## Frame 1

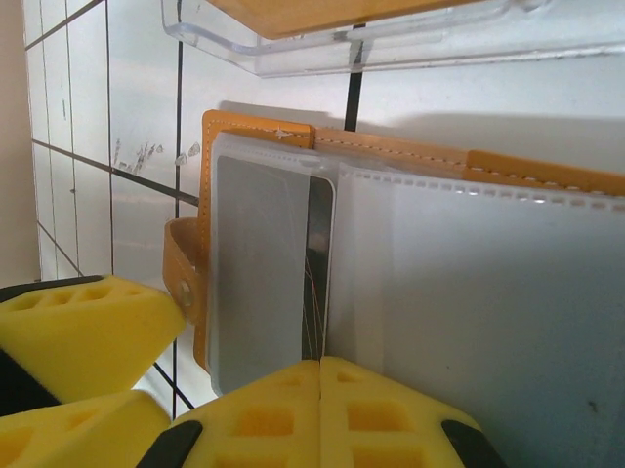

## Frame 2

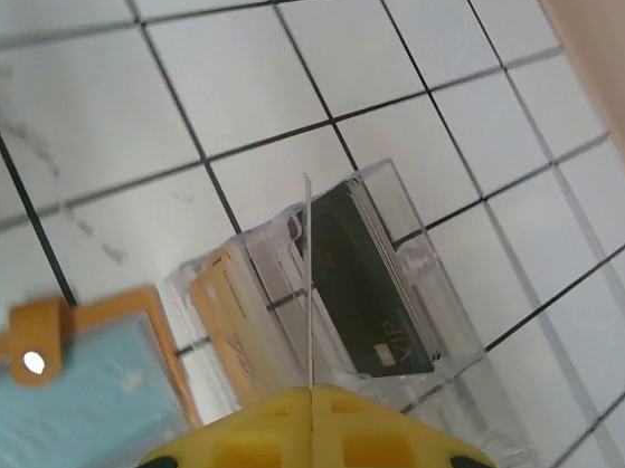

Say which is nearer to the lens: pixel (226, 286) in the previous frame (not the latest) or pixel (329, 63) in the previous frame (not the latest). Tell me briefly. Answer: Pixel (329, 63) in the previous frame (not the latest) is in front.
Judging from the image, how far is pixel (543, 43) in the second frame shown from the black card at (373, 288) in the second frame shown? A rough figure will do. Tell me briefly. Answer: My estimate is 0.39 m.
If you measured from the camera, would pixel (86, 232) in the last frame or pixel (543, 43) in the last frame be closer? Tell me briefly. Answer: It looks like pixel (86, 232) in the last frame is nearer.
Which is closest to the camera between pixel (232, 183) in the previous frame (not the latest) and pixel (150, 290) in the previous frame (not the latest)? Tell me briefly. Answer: That would be pixel (232, 183) in the previous frame (not the latest).
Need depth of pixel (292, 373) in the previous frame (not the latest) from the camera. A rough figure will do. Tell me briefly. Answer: Approximately 0.08 m.
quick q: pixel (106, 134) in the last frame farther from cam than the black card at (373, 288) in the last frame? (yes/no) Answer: yes
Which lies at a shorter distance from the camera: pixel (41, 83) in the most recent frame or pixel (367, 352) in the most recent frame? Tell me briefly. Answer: That's pixel (367, 352) in the most recent frame.
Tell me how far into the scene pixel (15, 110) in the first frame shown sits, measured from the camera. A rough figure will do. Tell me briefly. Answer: Pixel (15, 110) in the first frame shown sits about 0.46 m away.
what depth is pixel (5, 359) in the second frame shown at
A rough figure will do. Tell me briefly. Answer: 0.20 m from the camera.
